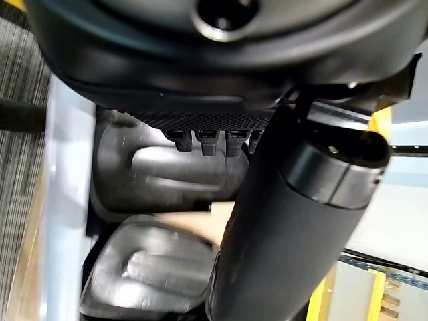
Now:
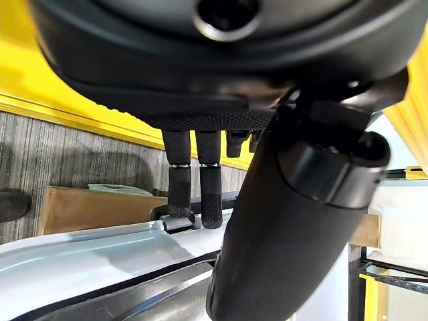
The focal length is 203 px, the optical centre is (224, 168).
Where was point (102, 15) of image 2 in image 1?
on the gripper
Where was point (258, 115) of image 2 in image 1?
on the gripper
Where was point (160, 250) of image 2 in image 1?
hidden
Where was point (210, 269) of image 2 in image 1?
hidden
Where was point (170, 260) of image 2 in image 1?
hidden
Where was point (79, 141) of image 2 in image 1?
hidden
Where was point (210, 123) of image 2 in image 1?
on the gripper
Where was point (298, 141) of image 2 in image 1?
on the gripper
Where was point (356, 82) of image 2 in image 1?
on the gripper
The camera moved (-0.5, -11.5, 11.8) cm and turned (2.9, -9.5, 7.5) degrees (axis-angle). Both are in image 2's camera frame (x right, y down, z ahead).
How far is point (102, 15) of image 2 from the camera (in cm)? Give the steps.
In image 1: it moves with the camera, so can't triangulate
Depth: about 4.2 cm
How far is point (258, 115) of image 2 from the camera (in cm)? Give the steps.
In image 1: it moves with the camera, so can't triangulate
Depth: about 8.3 cm
